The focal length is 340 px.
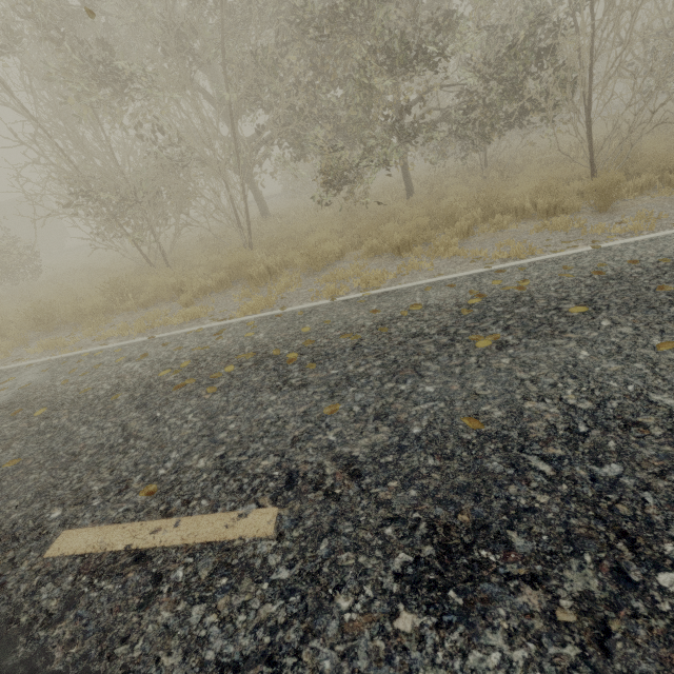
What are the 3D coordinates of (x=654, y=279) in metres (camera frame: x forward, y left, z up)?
(3.34, -3.15, 0.57)

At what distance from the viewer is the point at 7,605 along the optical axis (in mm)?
1860

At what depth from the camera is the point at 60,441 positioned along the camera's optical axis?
322cm

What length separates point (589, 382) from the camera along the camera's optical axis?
2.29 metres

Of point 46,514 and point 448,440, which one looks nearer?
point 448,440

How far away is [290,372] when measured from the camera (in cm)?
338

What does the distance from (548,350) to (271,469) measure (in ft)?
7.63

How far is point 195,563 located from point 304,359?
6.69 ft

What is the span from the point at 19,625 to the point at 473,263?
19.9 ft

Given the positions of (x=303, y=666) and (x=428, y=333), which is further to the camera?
(x=428, y=333)

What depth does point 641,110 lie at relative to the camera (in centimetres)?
732

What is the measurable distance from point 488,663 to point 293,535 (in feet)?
3.26

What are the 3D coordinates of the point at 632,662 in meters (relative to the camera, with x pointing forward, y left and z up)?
(1.14, -1.00, -1.10)

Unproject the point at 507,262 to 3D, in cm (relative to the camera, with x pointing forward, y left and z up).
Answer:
(518, -261, 114)

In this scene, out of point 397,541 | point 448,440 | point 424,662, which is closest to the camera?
point 424,662

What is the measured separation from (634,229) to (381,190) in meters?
11.2

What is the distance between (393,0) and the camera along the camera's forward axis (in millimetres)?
7918

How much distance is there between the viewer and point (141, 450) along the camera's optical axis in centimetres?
280

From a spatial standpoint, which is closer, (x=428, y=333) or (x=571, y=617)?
(x=571, y=617)

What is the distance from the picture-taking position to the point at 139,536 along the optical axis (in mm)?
2045

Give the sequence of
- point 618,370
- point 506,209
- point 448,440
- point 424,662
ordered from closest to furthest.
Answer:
point 424,662 < point 448,440 < point 618,370 < point 506,209

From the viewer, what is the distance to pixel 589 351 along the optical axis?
2582mm

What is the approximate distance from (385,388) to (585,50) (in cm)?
779
